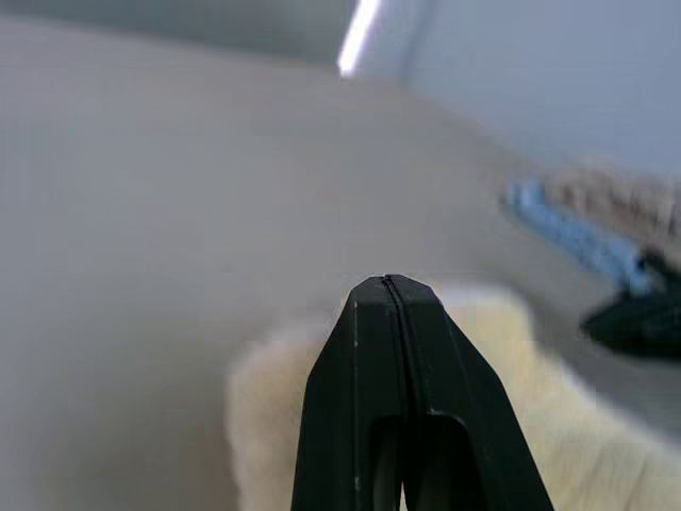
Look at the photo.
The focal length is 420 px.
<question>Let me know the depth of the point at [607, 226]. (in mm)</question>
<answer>430 mm.</answer>
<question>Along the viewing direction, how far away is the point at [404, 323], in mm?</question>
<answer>71 mm.</answer>
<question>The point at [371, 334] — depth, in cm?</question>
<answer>7 cm.</answer>
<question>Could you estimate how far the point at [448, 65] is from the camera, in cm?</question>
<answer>83 cm.</answer>
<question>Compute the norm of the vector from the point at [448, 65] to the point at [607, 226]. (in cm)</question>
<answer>54 cm.</answer>
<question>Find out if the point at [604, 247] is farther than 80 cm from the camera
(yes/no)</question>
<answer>No.</answer>
